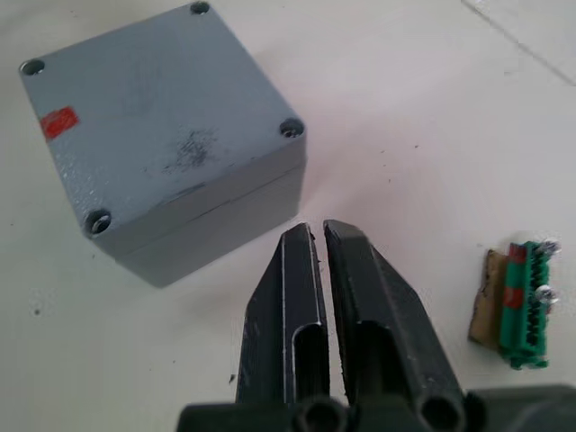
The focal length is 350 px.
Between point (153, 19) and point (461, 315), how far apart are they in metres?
0.152

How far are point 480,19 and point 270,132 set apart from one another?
182 mm

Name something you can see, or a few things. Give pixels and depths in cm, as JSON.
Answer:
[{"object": "lid", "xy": [154, 108], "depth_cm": 10.0}]

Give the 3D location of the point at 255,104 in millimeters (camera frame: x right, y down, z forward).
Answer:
(-10, -31, 101)

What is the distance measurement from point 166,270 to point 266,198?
43 millimetres

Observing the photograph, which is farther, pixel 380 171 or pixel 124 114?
pixel 380 171

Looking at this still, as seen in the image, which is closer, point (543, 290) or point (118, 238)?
point (118, 238)

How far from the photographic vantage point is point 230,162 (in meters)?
0.096

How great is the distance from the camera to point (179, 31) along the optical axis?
116 millimetres

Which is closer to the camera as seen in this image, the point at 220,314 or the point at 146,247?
the point at 146,247

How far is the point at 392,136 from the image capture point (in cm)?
16.6

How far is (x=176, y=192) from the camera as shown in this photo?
92 millimetres

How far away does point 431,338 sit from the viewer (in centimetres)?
6.3

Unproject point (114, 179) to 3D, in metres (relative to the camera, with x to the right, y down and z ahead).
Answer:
(-0.045, -0.009, 0.090)

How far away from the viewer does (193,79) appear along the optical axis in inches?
4.16

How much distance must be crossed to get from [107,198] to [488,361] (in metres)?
0.134

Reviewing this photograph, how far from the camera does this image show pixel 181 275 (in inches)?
5.31

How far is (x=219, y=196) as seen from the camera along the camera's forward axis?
104mm
